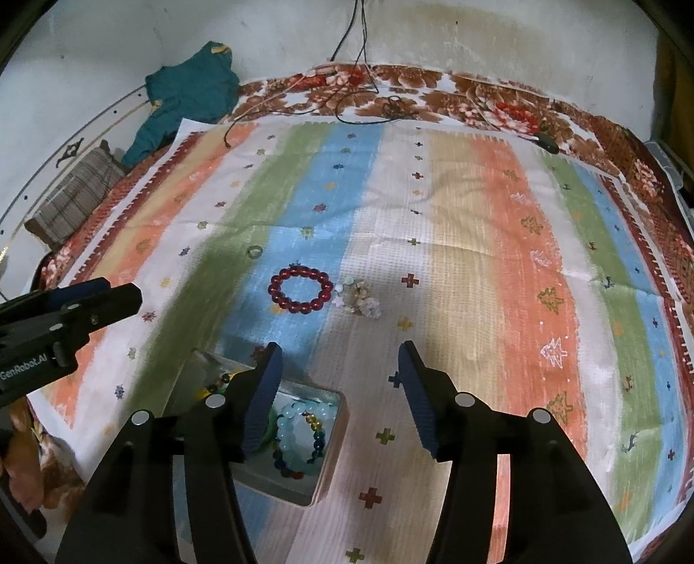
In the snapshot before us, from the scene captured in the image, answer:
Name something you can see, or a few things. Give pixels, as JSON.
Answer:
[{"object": "pale blue beaded bracelet", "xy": [297, 432]}]

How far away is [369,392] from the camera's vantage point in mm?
240

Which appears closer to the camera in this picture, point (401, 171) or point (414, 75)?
point (401, 171)

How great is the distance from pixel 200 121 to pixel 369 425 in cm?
93.8

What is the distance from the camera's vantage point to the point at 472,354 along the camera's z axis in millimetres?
250

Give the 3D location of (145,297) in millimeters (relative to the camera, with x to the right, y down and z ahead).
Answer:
(-302, 22, 324)

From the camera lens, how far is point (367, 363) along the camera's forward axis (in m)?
0.258

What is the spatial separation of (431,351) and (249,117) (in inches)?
31.62

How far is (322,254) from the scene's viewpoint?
0.344m

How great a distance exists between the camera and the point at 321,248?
1.149 ft

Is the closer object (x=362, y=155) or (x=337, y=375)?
(x=337, y=375)

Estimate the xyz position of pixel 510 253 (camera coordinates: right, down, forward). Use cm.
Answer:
(22.2, -3.9, 31.8)

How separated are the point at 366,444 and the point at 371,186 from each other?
1.204 ft

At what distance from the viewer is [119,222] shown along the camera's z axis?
18.26 inches

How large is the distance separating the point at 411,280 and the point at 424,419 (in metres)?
0.240

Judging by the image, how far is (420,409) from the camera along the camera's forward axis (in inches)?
3.38

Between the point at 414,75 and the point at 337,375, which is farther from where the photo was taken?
the point at 414,75

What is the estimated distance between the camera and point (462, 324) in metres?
0.270
